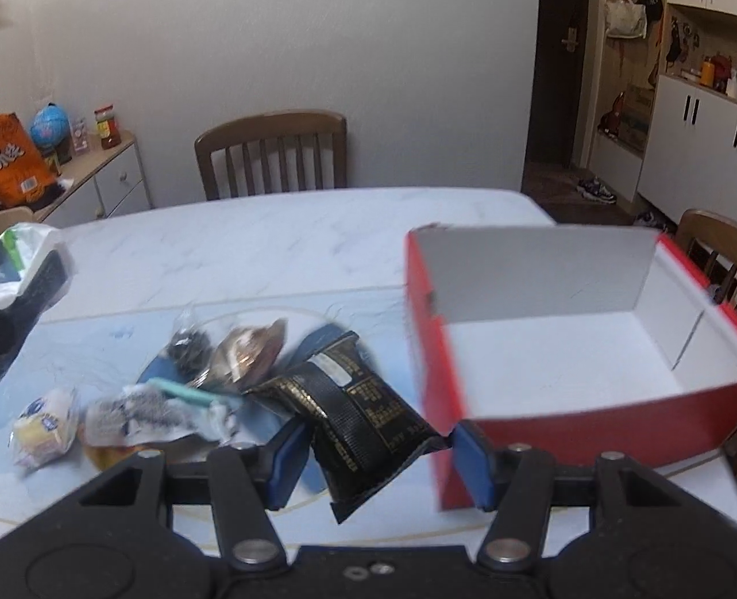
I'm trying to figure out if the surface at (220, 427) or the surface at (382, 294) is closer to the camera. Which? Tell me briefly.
The closer one is the surface at (220, 427).

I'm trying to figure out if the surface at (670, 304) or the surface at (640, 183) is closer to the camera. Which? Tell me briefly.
The closer one is the surface at (670, 304).

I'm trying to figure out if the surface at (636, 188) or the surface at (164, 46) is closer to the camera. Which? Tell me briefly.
The closer one is the surface at (164, 46).

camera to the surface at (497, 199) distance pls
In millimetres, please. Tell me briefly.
It's about 694 millimetres away.

